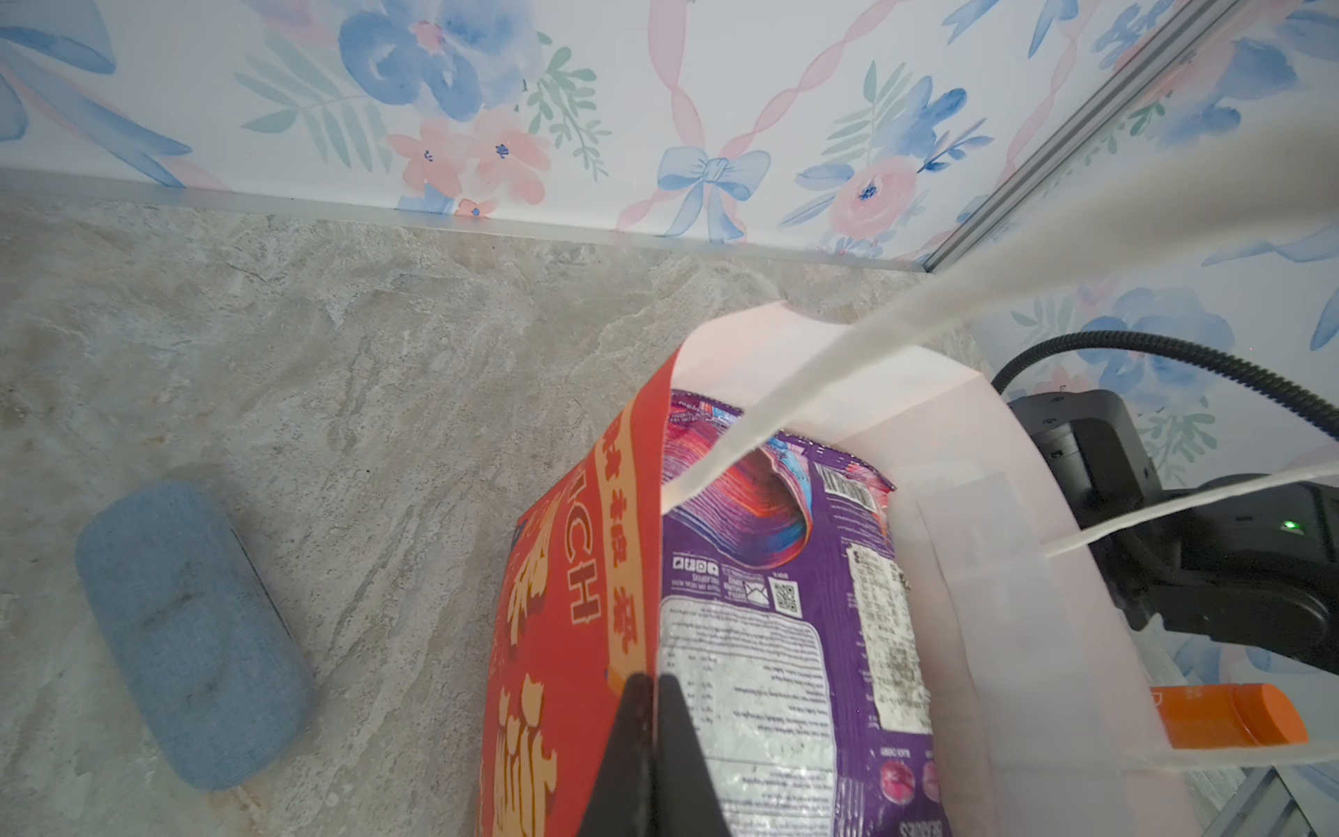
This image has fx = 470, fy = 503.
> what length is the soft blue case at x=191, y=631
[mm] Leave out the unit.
159
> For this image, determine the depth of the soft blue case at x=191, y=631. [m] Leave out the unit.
0.240
